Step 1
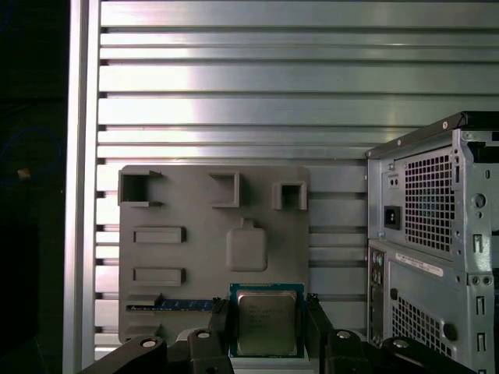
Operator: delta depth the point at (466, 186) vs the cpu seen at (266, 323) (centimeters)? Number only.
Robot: 4.0
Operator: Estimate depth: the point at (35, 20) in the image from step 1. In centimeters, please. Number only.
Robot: 121.1
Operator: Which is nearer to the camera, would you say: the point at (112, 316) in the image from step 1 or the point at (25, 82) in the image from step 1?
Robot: point at (112, 316) in the image from step 1
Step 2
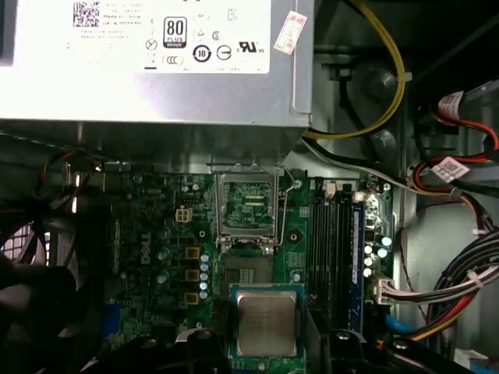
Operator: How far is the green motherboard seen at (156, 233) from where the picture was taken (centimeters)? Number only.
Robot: 25.5
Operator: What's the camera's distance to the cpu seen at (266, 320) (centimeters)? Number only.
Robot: 15.0
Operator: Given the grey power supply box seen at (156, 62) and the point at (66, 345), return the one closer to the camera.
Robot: grey power supply box seen at (156, 62)
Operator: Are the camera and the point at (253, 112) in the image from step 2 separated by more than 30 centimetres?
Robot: No.
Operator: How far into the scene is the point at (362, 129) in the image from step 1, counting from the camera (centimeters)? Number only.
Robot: 36.3
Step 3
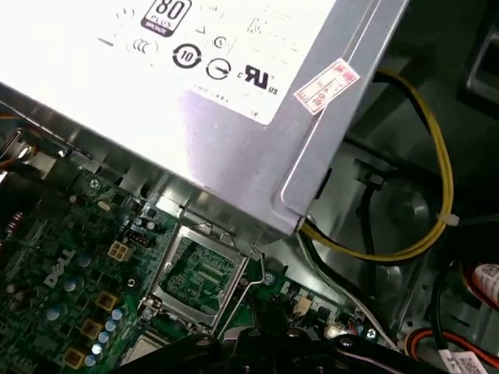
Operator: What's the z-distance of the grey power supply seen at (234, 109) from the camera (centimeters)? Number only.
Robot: 7.0
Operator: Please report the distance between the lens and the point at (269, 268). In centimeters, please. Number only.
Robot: 20.2
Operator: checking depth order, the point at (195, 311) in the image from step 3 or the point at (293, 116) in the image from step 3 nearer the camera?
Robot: point at (293, 116) in the image from step 3
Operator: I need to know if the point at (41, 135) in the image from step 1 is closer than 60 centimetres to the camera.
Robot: No.
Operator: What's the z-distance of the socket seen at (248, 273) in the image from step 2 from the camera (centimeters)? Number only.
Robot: 25.1
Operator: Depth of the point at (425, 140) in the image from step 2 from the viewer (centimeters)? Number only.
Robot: 25.6
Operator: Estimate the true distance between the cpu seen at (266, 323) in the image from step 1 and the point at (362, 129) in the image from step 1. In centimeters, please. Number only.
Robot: 28.2
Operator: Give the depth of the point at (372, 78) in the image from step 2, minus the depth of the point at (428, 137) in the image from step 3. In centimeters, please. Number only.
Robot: 9.3
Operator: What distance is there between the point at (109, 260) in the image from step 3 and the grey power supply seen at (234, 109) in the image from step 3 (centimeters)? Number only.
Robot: 17.0
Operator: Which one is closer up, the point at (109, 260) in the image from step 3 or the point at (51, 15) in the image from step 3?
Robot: point at (51, 15) in the image from step 3
